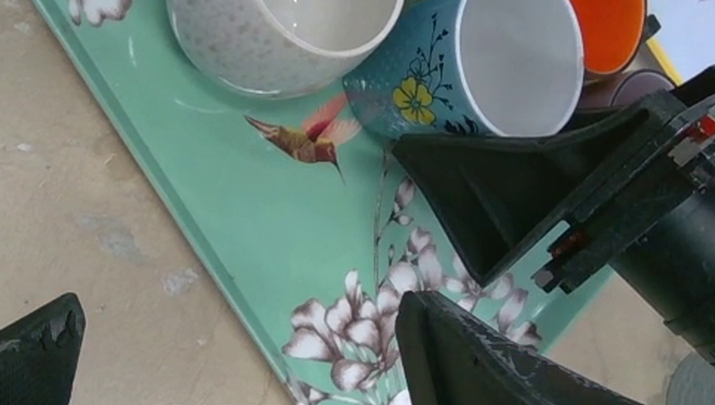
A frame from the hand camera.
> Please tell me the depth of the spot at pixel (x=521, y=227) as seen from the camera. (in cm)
27 cm
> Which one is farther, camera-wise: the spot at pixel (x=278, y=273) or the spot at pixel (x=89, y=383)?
the spot at pixel (x=278, y=273)
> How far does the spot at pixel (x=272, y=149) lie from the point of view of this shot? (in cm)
33 cm
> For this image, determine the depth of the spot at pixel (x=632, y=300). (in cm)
52 cm
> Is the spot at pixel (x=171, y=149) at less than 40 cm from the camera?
yes
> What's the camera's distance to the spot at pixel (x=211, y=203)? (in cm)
31 cm
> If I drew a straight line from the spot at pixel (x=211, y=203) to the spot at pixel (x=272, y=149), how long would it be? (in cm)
4 cm
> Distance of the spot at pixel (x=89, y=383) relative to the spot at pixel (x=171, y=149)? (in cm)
12 cm
